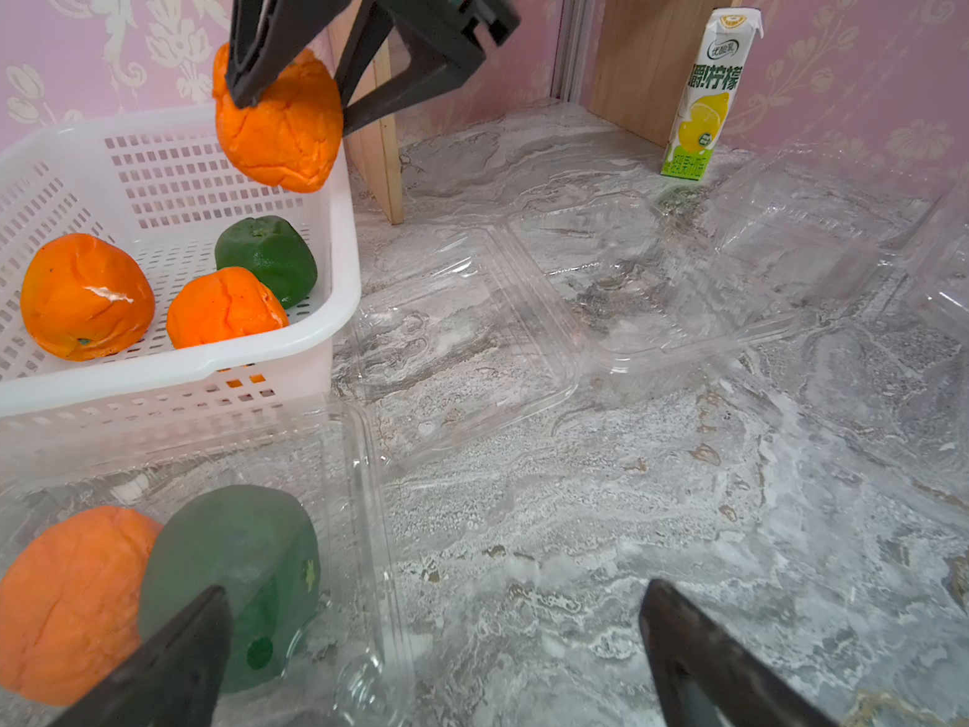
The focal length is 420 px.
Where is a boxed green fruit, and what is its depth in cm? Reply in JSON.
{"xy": [240, 554], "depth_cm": 15.6}
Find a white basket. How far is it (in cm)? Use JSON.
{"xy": [39, 393], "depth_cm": 15.4}
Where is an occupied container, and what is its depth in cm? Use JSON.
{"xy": [372, 547], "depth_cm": 21.8}
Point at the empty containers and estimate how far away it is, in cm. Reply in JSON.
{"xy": [567, 380], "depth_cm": 28.9}
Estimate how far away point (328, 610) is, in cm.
19.9
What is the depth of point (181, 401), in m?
0.195
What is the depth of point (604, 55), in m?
0.601
